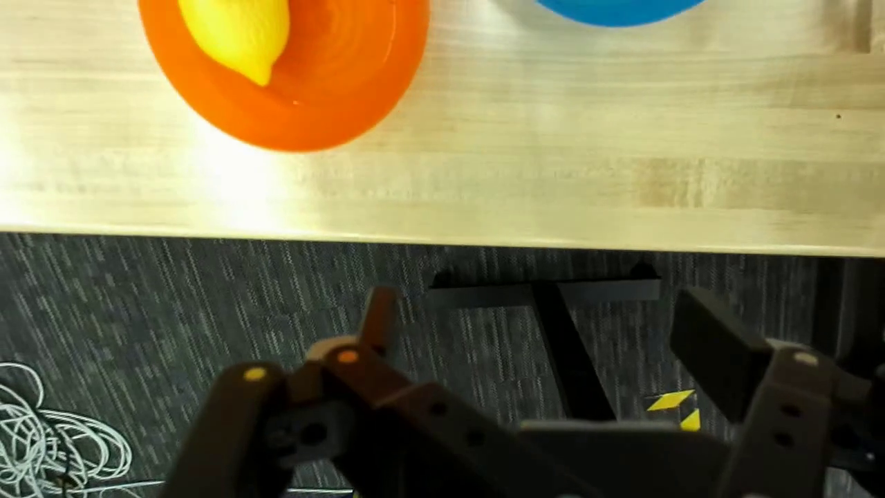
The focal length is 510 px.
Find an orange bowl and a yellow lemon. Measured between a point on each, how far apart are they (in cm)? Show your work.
Orange bowl: pixel (346, 103), depth ≈ 24.1 cm
Yellow lemon: pixel (238, 34), depth ≈ 21.1 cm
Difference across the image ≈ 4.3 cm
Depth difference = 24.1 - 21.1 = 3.0 cm
Straight-line distance = √(difference across the image² + depth difference²) = √(4.3² + 3.0²) = 5.2 cm
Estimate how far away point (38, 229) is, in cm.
29.1
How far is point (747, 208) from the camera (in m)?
0.28
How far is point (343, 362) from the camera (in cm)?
11.1
